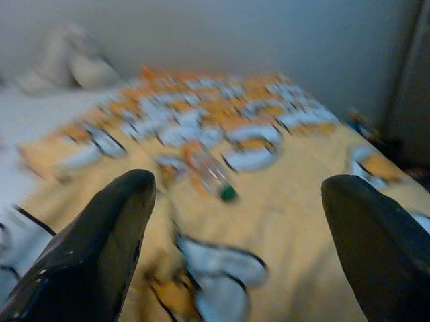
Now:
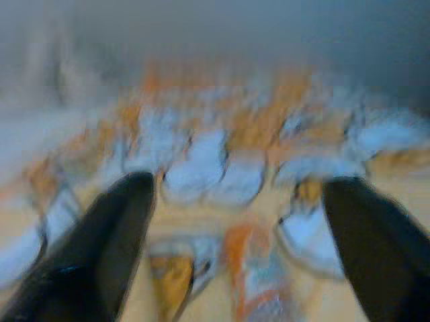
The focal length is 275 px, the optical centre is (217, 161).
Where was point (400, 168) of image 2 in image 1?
[301, 136]
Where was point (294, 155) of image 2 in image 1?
[241, 129]
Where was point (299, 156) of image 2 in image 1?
[244, 130]
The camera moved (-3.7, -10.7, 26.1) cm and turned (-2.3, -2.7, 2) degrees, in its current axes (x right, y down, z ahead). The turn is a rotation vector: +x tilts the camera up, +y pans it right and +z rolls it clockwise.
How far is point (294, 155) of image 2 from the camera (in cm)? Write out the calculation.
Match in image 1: (241, 129)
Lens distortion: small
Without the rotation = (241, 129) rotated by (2.3, 2.7, -2) degrees = (253, 117)
Disparity in x = 253 − 294 = -41 px
Pixels from centre = 253 − 217 = 36 px
Depth = (focal length × move right − pixels from centre × move ahead) / disparity = (275 × (-3.7) − 36 × 26.1) / (-41) = (-1017.5 − 939.6) / (-41) = -1957.1 / (-41) = 47.7 cm
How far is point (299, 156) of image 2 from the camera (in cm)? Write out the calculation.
Match in image 1: (244, 130)
Lens distortion: small
Without the rotation = (244, 130) rotated by (2.3, 2.7, -2) degrees = (256, 117)
Disparity in x = 256 − 299 = -43 px
Pixels from centre = 256 − 217 = 39 px
Depth = (focal length × move right − pixels from centre × move ahead) / disparity = (275 × (-3.7) − 39 × 26.1) / (-43) = (-1017.5 − 1017.9) / (-43) = -2035.4 / (-43) = 47.3 cm
